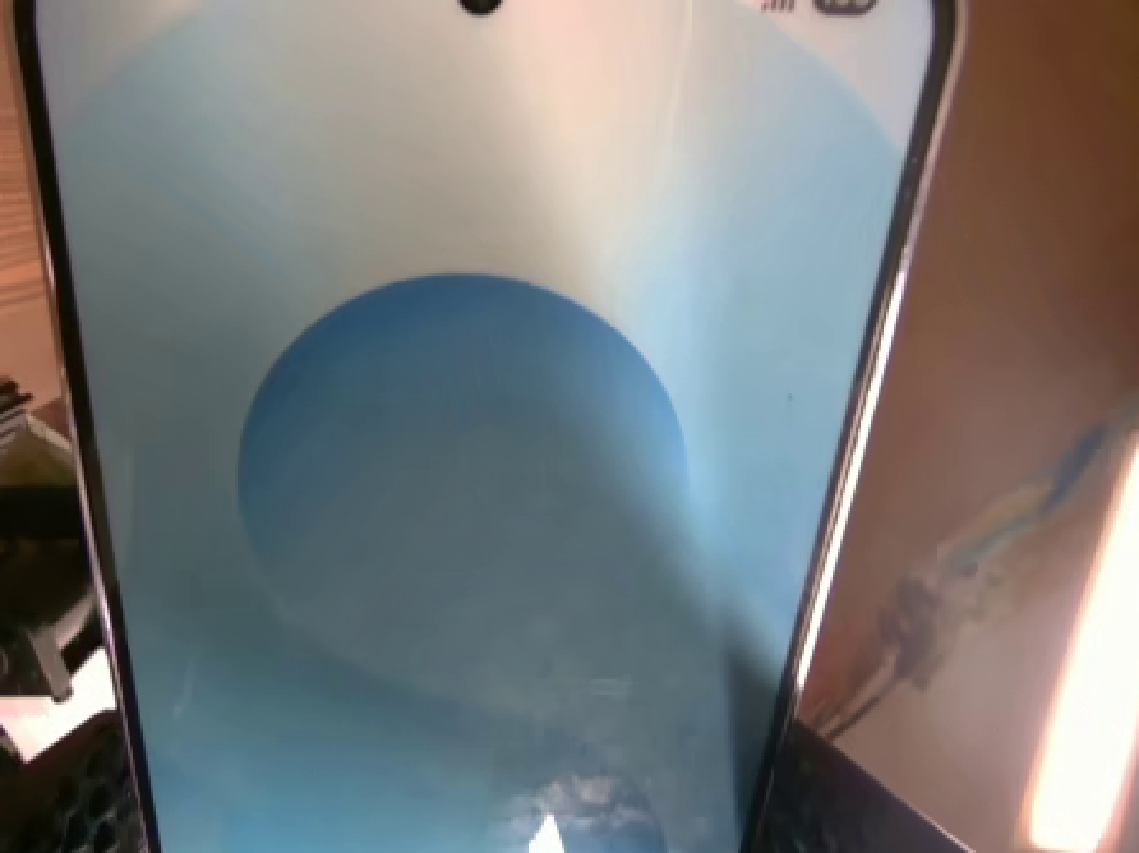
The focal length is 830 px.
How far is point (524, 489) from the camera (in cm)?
7.6
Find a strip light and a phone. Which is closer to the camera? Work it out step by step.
Strip light: pixel (1101, 701), depth ≈ 156.6 cm
Phone: pixel (478, 241), depth ≈ 6.8 cm
Compare the depths: 6.8 < 156.6
Closer to the camera: phone
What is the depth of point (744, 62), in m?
0.06
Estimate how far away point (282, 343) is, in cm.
7.1
